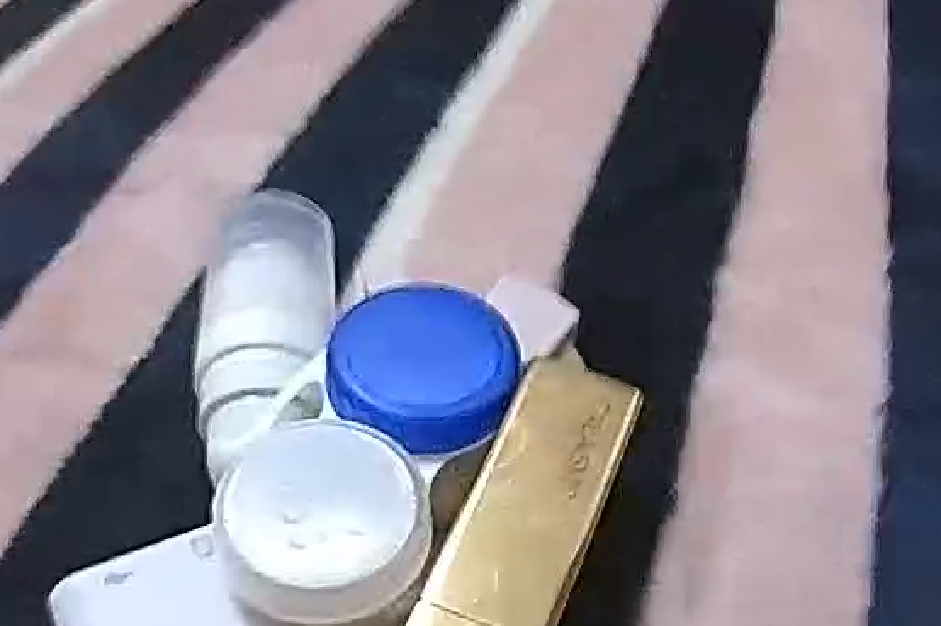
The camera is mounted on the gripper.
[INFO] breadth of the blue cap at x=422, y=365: 0.030 m
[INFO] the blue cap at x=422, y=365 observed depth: 0.158 m
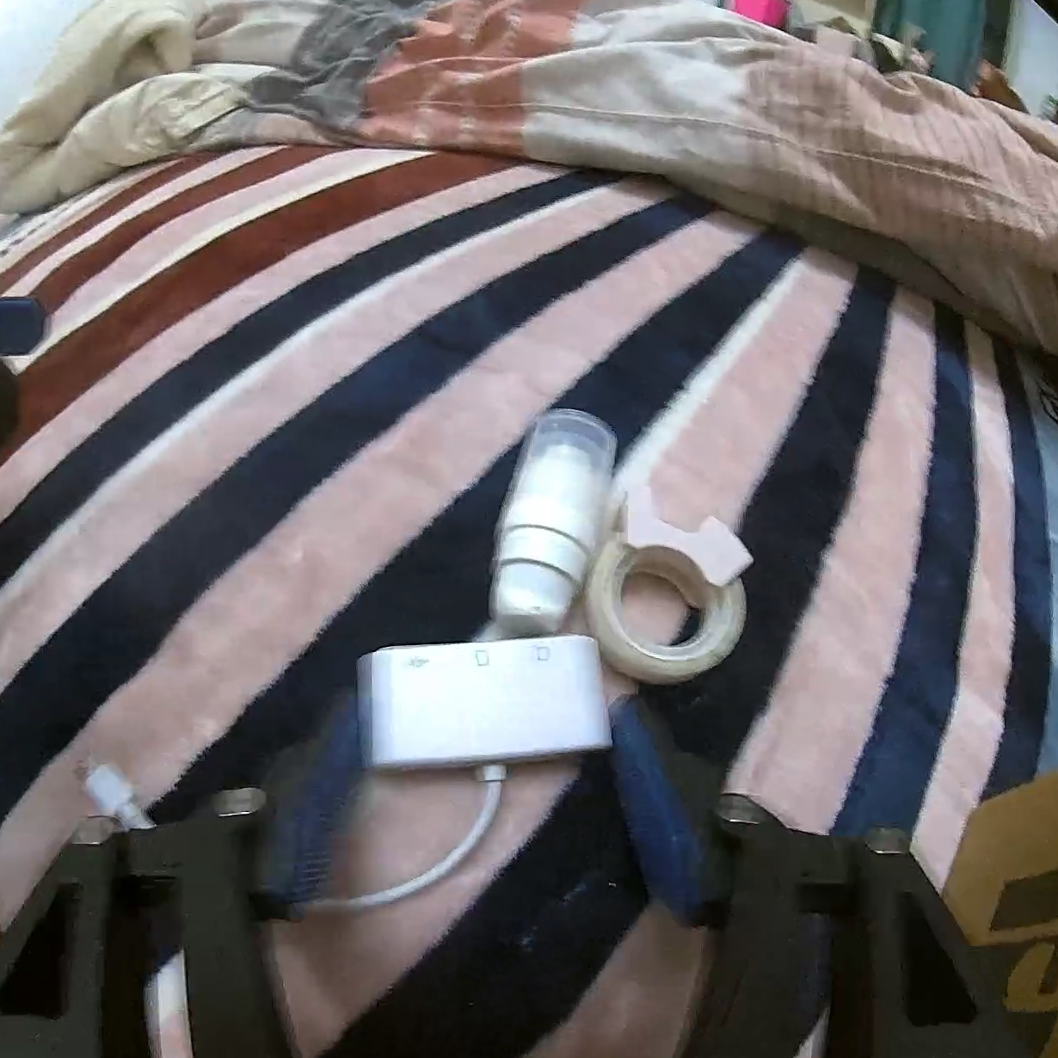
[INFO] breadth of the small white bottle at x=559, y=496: 0.025 m
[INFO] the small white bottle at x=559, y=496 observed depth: 0.130 m
